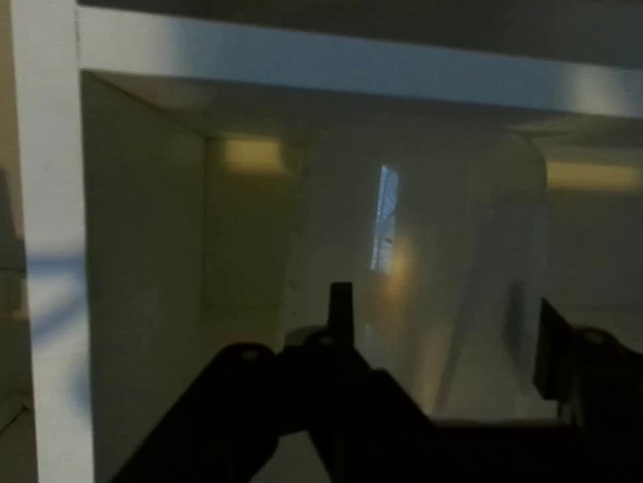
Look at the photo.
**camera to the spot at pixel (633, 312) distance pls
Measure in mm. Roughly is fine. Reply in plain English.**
The camera is 557 millimeters from the spot at pixel (633, 312).

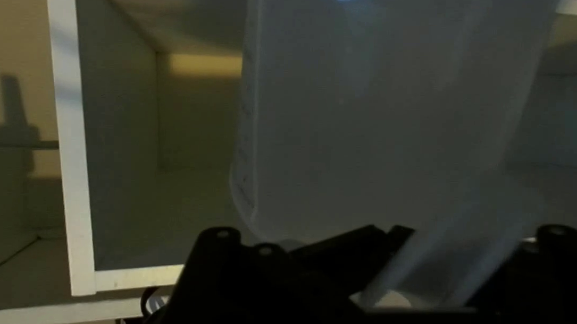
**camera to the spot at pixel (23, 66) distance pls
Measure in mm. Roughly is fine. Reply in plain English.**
The camera is 563 millimeters from the spot at pixel (23, 66).

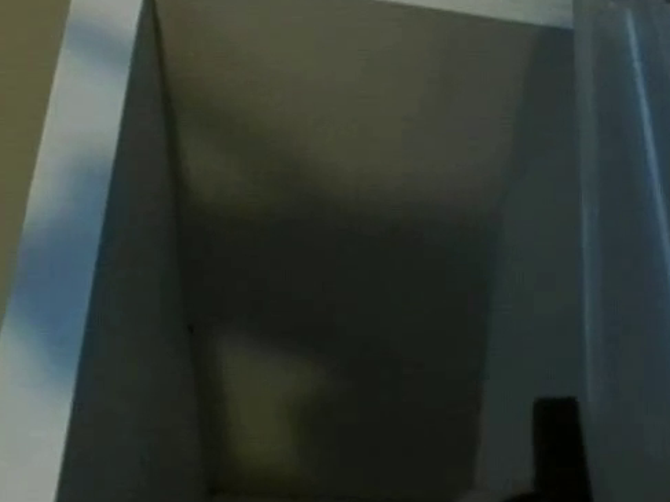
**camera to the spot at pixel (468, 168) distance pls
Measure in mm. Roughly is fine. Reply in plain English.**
The camera is 275 millimeters from the spot at pixel (468, 168).

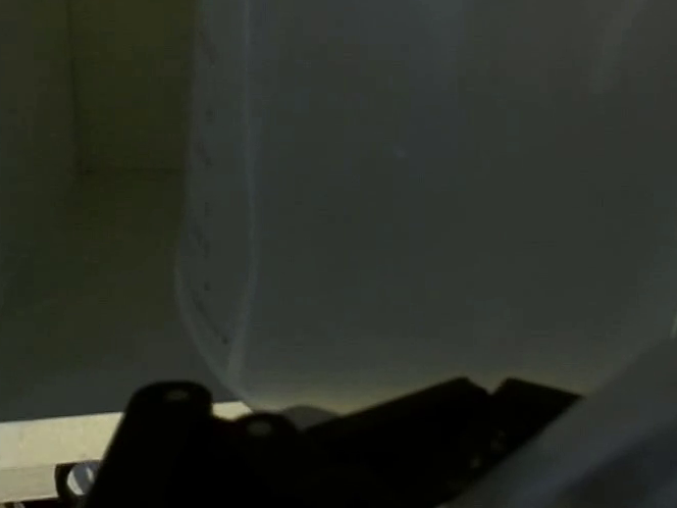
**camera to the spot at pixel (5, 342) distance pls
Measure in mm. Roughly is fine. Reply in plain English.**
The camera is 229 millimeters from the spot at pixel (5, 342).

